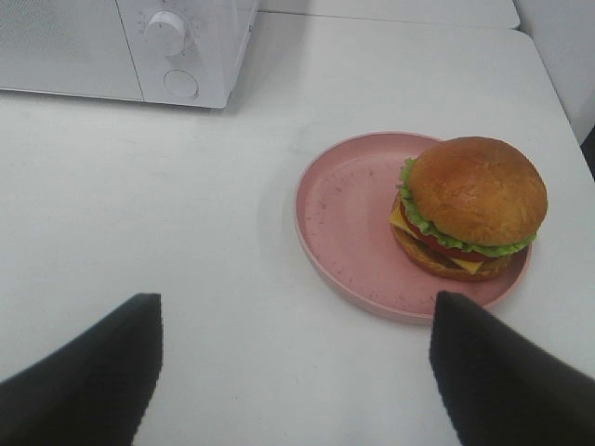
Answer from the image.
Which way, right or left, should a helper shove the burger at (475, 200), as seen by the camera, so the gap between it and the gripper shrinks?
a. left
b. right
a.
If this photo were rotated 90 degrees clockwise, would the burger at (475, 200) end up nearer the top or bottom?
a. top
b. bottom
b.
